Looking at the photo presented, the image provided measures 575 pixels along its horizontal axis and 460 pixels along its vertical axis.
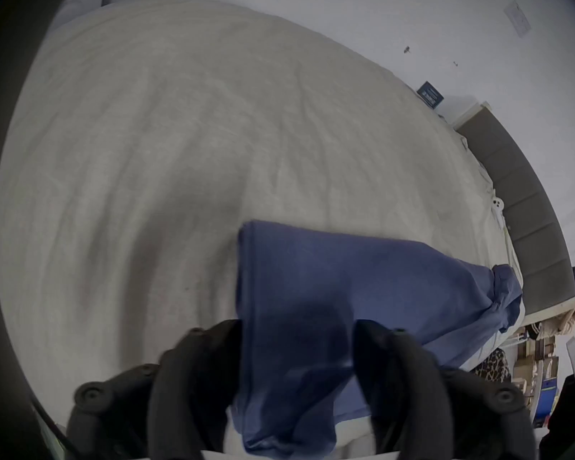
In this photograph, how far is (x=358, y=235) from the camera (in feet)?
0.556

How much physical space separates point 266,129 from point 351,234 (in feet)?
0.403

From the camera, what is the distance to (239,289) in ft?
0.383

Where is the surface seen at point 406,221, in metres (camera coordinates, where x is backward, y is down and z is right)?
(-0.215, -0.010, 0.142)

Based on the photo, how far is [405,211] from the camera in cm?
22.3

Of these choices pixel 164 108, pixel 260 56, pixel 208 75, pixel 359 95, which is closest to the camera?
pixel 164 108

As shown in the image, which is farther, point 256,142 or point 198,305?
point 256,142

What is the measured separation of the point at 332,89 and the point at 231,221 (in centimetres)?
28.7

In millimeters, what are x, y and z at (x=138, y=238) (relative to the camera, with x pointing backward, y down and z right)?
(-98, 4, -87)

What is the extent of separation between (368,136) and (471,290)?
26.1 centimetres

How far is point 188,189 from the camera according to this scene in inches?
4.82

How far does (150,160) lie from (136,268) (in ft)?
0.244

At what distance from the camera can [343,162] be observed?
0.202m

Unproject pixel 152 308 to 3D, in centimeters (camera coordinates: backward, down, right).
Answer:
(-8.9, 4.2, -7.3)

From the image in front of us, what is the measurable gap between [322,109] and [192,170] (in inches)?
7.34

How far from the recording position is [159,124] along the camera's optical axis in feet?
0.424

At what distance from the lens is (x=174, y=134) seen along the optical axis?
0.433ft

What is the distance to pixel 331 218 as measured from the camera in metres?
0.165

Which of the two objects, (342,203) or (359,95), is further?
(359,95)

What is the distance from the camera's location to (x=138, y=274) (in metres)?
0.092

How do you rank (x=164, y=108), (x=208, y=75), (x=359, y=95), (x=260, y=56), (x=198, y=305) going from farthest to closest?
(x=359, y=95) > (x=260, y=56) > (x=208, y=75) > (x=164, y=108) > (x=198, y=305)

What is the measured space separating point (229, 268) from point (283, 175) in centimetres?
8.6

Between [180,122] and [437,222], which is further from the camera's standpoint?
[437,222]
